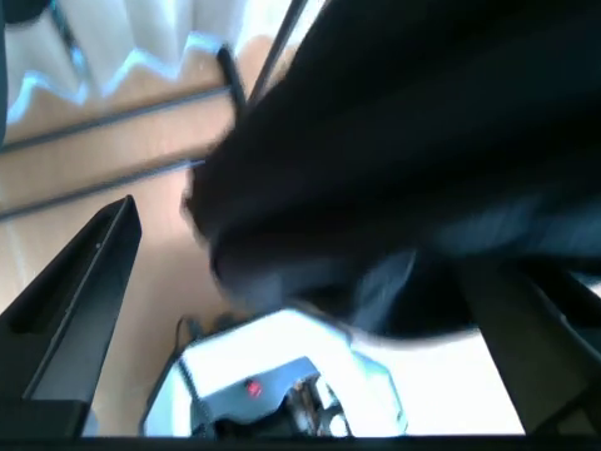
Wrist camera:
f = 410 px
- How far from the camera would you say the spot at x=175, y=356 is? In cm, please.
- 78.7 cm.
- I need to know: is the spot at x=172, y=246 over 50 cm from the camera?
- yes
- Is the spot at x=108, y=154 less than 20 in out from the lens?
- no
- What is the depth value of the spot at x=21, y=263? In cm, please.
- It's 95.0 cm away.
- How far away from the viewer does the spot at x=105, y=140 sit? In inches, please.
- About 40.6 in.
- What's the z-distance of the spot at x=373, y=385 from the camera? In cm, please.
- Estimated at 91.0 cm.
